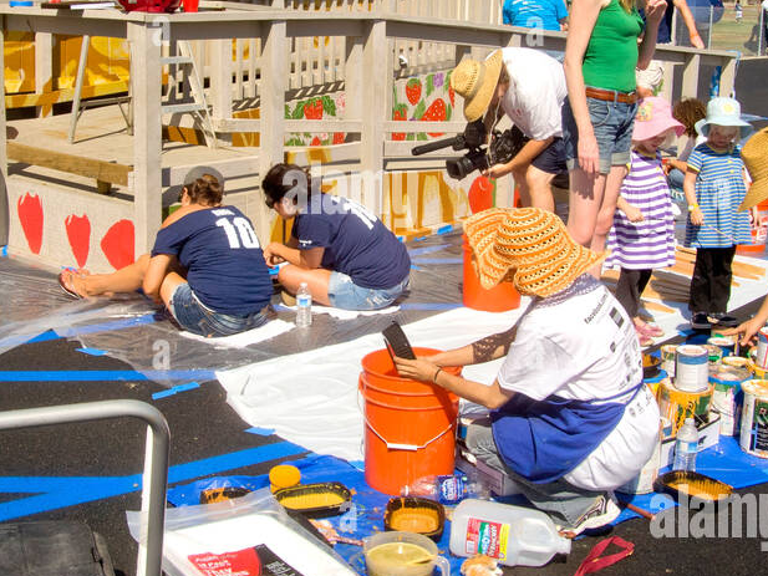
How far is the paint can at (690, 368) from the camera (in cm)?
476.2
